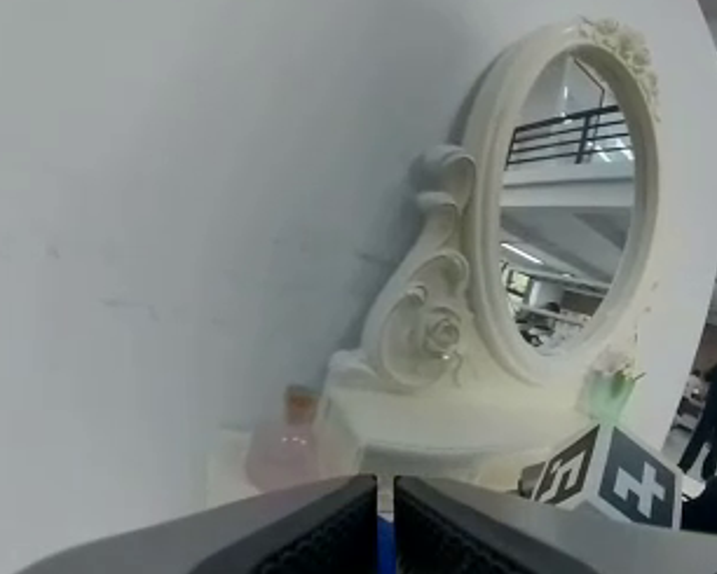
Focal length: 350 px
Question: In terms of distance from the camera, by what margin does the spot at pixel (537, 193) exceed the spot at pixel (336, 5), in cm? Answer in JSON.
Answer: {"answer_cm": 14.1}

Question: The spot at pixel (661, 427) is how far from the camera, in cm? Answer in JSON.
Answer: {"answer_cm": 85.5}

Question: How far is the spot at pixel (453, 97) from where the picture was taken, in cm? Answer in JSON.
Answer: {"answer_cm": 46.8}

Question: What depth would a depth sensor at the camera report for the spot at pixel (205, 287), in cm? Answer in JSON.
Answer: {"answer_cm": 40.7}

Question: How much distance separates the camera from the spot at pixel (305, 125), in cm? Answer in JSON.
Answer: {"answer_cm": 41.7}

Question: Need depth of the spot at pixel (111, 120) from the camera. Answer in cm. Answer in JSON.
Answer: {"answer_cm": 34.7}

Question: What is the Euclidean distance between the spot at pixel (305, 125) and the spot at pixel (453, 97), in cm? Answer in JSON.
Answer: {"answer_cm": 22.1}

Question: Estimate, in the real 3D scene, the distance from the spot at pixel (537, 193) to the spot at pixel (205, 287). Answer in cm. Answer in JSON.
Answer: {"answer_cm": 52.5}

